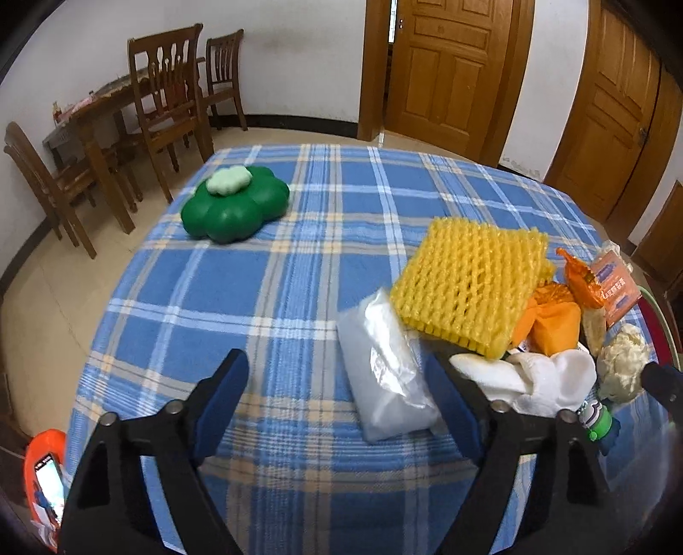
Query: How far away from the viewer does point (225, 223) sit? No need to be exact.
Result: Point (225, 223) sits about 18 centimetres away.
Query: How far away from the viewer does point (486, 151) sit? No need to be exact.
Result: Point (486, 151) sits about 138 centimetres away.
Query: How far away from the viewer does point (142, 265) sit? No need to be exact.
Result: Point (142, 265) sits about 18 centimetres away.
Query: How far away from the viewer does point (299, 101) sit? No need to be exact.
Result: Point (299, 101) sits about 159 centimetres away.
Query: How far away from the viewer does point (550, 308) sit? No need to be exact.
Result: Point (550, 308) sits about 11 centimetres away.
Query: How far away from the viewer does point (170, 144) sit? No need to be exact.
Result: Point (170, 144) sits about 127 centimetres away.
